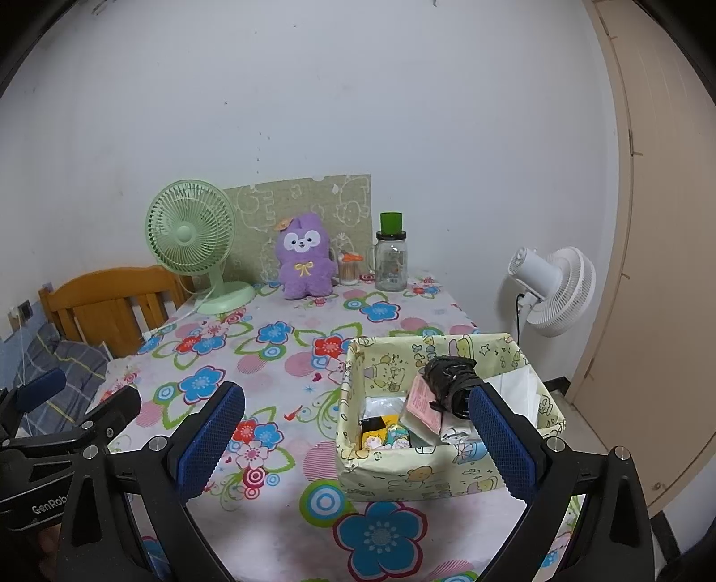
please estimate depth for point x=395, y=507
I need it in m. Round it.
0.21
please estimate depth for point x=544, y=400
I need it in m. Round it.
0.20
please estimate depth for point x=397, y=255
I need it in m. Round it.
0.63
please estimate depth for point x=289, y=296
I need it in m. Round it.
0.65
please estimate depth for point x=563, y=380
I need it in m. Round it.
1.12
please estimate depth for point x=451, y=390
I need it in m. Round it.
0.23
